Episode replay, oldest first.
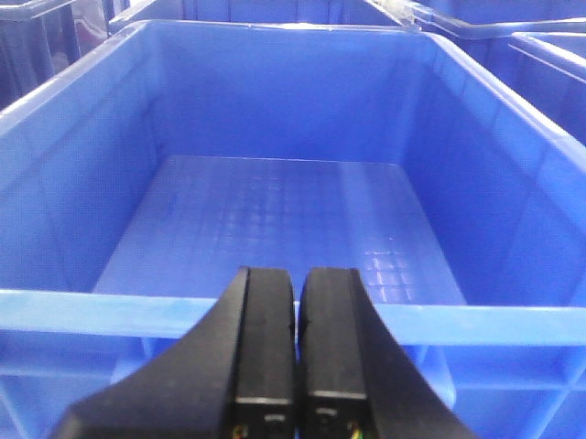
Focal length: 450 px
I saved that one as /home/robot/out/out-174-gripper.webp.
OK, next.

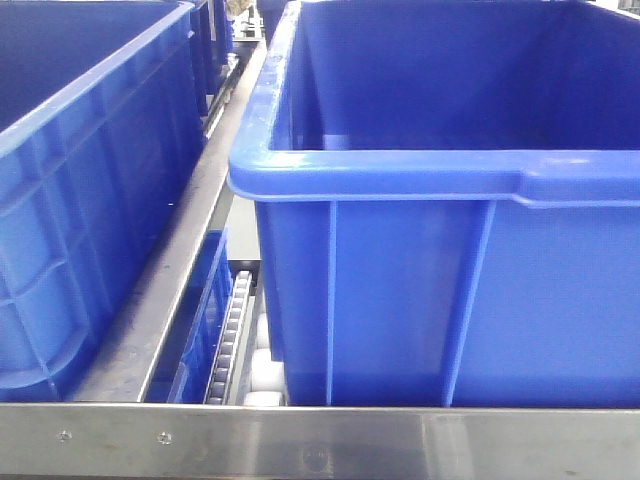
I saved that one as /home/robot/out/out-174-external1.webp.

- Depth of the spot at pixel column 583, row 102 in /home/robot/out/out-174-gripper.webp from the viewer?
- ~0.415 m.
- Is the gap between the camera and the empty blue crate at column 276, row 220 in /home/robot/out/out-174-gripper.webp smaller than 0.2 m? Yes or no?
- No.
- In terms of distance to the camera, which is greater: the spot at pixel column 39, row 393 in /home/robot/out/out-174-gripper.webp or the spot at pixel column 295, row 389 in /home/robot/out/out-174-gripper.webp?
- The spot at pixel column 39, row 393 in /home/robot/out/out-174-gripper.webp.
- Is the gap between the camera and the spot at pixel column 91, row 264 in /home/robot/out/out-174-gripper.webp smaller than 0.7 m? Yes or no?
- Yes.
